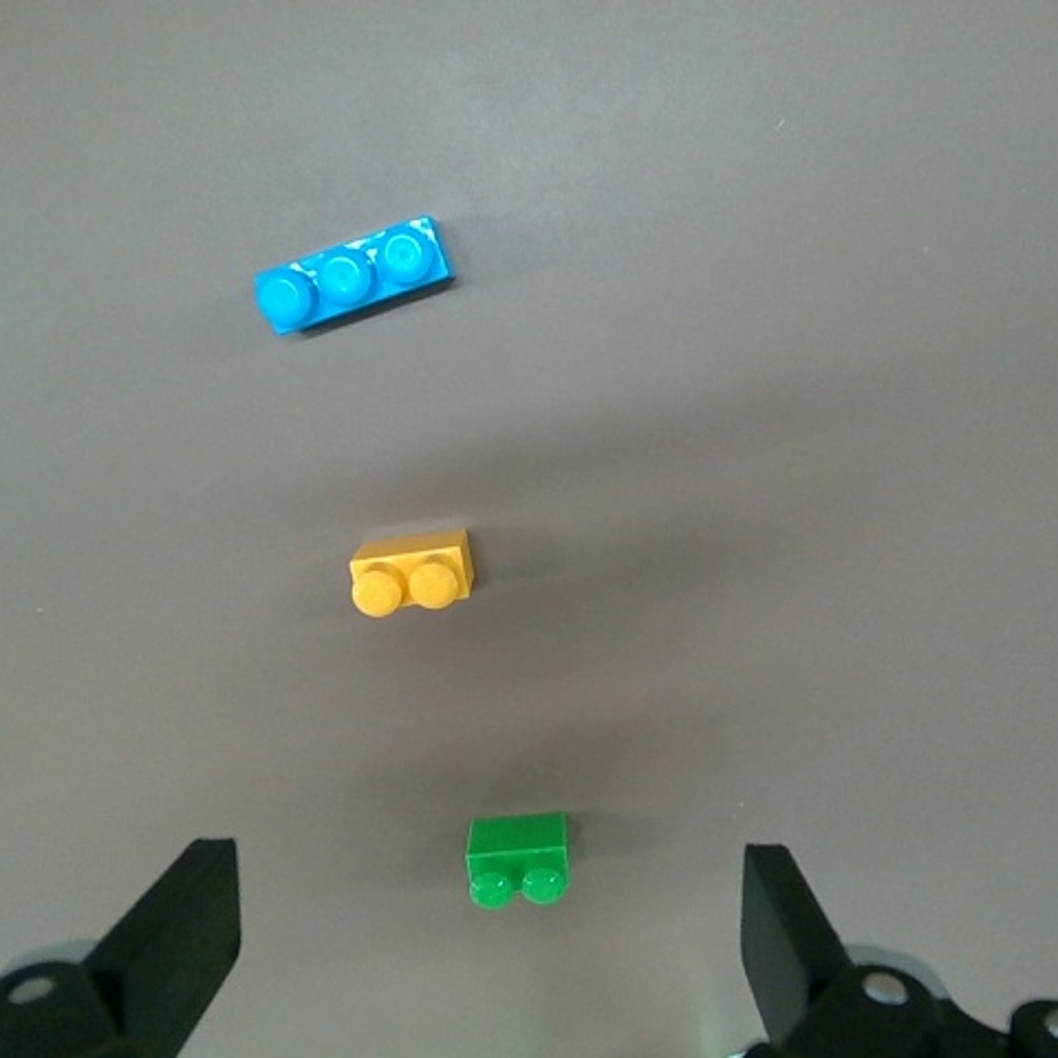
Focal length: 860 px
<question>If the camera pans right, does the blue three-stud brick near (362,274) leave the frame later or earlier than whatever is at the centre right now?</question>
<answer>earlier</answer>
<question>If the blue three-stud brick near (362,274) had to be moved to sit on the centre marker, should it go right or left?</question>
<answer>right</answer>
